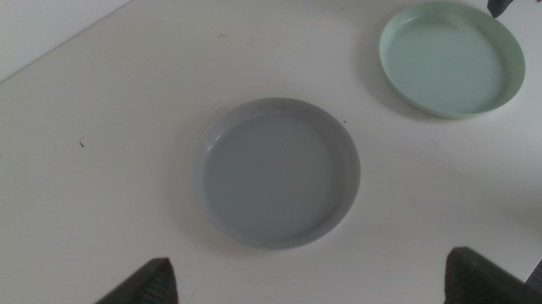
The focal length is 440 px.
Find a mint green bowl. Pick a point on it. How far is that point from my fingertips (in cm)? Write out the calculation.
Where the fingertips would meet: pixel (314, 289), depth ~ 11.9 cm
Mint green bowl: pixel (451, 57), depth ~ 61.4 cm
Ahead = object depth - fingertip depth = 61.4 - 11.9 = 49.5 cm
Right of the fingertips ~ 20.8 cm
Down from the fingertips ~ -19.4 cm
Distance = sqrt(ahead**2 + right**2 + down**2) = sqrt(49.5**2 + 20.8**2 + (-19.4)**2) = 57.1 cm
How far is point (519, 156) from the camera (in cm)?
53.7
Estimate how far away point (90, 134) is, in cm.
53.9
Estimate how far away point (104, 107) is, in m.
0.559
